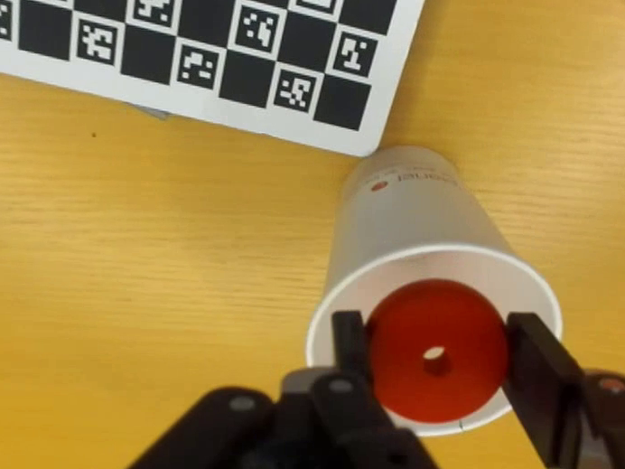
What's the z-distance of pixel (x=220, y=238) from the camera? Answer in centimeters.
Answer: The camera is 33.7 centimeters from pixel (x=220, y=238).
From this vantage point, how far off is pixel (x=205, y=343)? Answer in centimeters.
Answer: Depth: 37.2 centimeters.
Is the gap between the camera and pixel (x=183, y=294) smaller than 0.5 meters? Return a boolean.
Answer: True
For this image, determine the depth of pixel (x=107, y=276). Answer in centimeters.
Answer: 34.8 centimeters, roughly.
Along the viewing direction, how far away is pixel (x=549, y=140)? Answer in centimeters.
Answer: 30.9 centimeters from the camera.
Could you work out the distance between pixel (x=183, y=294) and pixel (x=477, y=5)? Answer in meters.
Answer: 0.202 meters or so.
